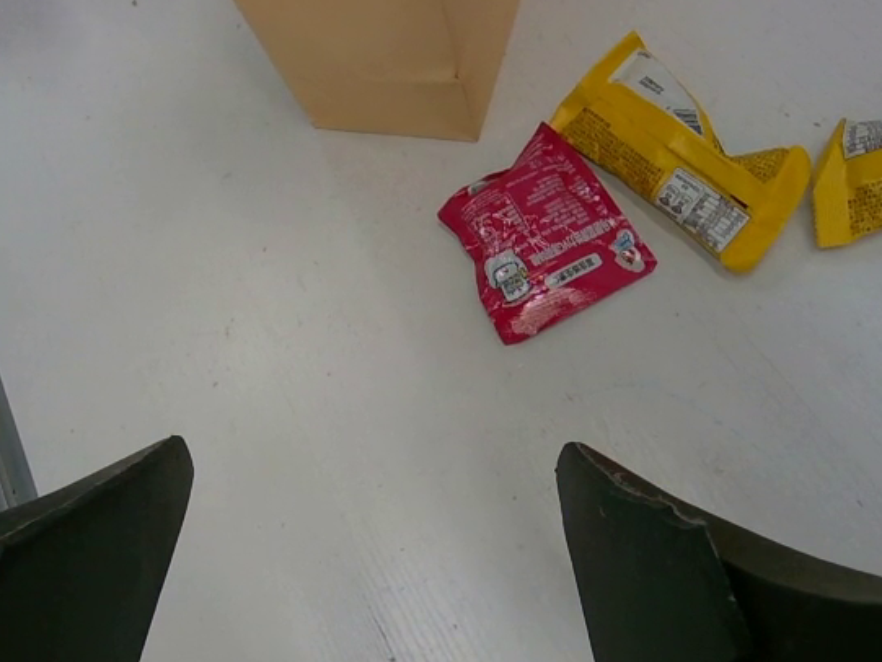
### Compute the norm of the vector from the paper bag near <383, 51> to the pink packet near <546, 230>. Measure in meters.
0.126 m

### Tell me the width of the pink packet near <546, 230> in the real world. Measure in meters.
0.084 m

### Quick one: depth of the pink packet near <546, 230>, in meters?
0.338 m

